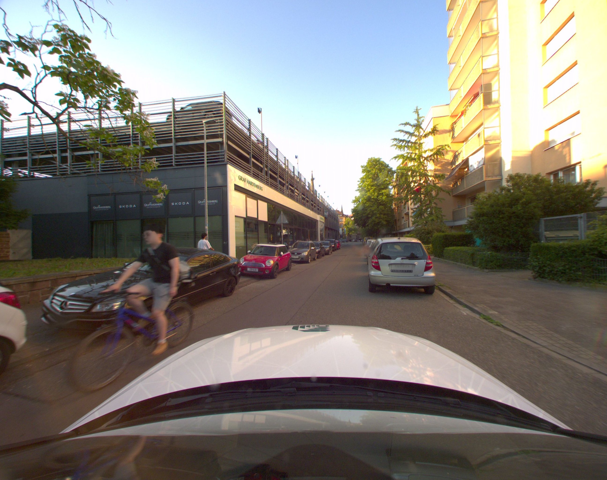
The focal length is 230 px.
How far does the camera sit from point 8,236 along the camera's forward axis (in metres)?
13.3

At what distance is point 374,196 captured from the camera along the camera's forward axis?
4079cm

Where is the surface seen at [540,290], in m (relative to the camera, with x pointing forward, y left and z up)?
(6.00, -6.15, -1.35)

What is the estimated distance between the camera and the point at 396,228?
166 ft

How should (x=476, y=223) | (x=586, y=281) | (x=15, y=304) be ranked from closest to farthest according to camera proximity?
(x=15, y=304)
(x=586, y=281)
(x=476, y=223)

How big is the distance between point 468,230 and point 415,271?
7.24m

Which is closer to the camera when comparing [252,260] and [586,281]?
[586,281]

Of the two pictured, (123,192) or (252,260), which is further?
(123,192)

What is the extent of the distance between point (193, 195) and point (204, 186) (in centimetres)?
283

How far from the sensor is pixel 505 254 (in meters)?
9.12

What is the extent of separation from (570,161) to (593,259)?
11311 mm

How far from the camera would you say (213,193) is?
12779 millimetres

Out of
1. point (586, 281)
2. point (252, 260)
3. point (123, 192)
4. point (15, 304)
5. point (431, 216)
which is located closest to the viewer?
point (15, 304)

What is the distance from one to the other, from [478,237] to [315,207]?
2917 centimetres

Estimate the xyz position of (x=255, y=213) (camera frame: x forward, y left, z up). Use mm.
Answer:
(15966, 3706, 1722)

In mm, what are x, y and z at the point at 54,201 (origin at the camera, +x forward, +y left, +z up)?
(14444, 16120, 2320)

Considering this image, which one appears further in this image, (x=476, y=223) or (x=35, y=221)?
(x=35, y=221)

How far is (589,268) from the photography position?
240 inches

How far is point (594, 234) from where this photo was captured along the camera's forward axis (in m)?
6.15

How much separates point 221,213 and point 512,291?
492 inches

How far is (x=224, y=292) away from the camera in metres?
6.63

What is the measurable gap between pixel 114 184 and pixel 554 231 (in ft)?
71.4

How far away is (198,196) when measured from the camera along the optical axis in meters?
12.9
